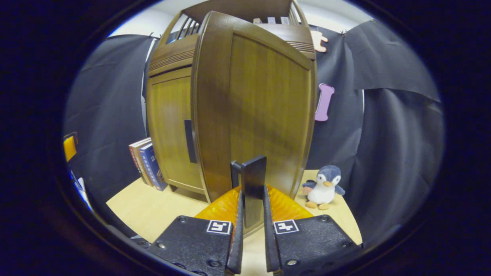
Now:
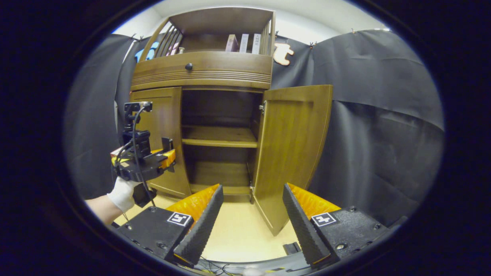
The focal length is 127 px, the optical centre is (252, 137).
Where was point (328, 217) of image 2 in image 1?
on the gripper
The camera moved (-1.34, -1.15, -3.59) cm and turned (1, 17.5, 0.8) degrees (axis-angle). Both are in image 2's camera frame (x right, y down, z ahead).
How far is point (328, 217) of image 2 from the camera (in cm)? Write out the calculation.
Match in image 1: it moves with the camera, so can't triangulate
Estimated depth ≈ 5.9 cm
